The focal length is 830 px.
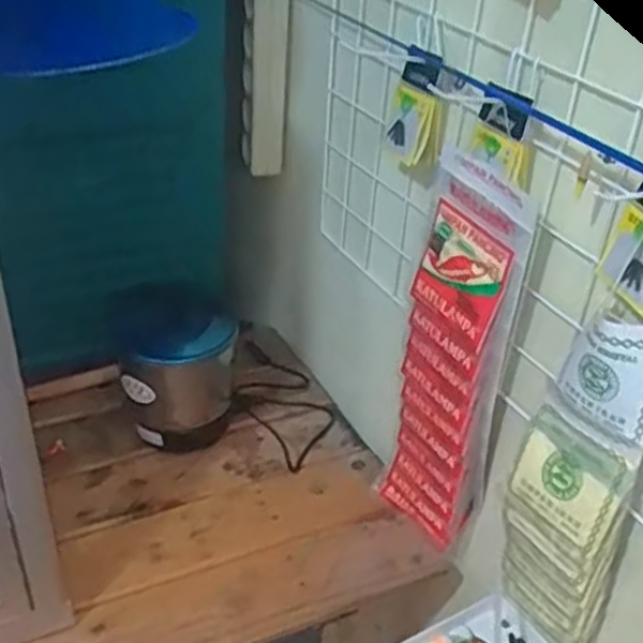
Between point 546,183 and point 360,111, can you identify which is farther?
point 360,111

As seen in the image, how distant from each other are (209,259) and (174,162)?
0.535 ft

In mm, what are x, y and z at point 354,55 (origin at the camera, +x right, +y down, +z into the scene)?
(32, -259, 810)

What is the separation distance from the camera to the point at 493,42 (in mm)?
652

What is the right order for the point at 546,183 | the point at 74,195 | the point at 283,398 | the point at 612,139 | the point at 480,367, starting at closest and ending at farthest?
the point at 612,139 < the point at 546,183 < the point at 480,367 < the point at 74,195 < the point at 283,398

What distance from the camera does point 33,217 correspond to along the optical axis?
0.922m

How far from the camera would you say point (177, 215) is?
1.040 metres

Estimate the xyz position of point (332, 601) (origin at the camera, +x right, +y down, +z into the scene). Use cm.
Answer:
(1.1, 27.1, 79.9)

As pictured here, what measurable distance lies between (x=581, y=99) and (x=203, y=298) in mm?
652

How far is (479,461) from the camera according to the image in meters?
0.781

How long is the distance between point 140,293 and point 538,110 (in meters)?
0.624

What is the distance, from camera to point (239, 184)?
1.031 metres

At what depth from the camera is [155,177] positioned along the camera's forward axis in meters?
0.987

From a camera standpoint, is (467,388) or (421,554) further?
(421,554)

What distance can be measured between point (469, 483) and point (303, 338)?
35.7 centimetres

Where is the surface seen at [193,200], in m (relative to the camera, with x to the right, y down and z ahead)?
(-0.160, -0.150, 1.034)

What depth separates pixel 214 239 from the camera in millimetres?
1082

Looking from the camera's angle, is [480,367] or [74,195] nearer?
[480,367]

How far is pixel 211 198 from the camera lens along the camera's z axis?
103.7 cm

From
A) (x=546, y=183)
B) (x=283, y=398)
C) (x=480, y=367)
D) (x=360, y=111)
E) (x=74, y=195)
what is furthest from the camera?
(x=283, y=398)

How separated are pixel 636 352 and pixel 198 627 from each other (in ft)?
1.524

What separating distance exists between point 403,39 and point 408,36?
0.034ft

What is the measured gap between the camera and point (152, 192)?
1000mm
